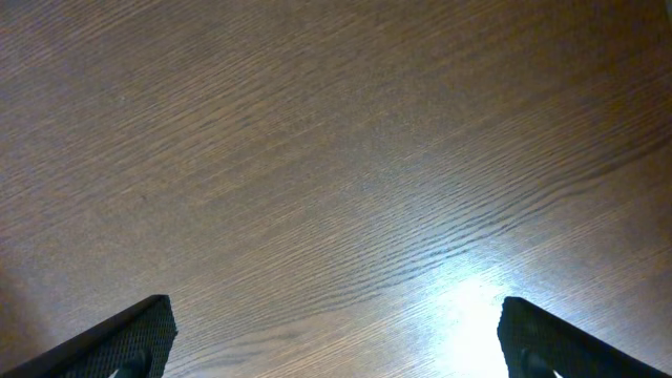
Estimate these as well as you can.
Along the viewing direction, how far away is pixel (389, 322)? Measure in cm. Digits only.

29

Is it more than 70 centimeters from the camera to pixel (602, 291)? Write 1 for yes and 0 for no.

0

Are the camera and pixel (523, 355) separated by more than 5 centimeters? Write 1 for yes and 0 for no.

1

Estimate how far from the lens pixel (412, 58) is. Measure in cm. Digits only.

26

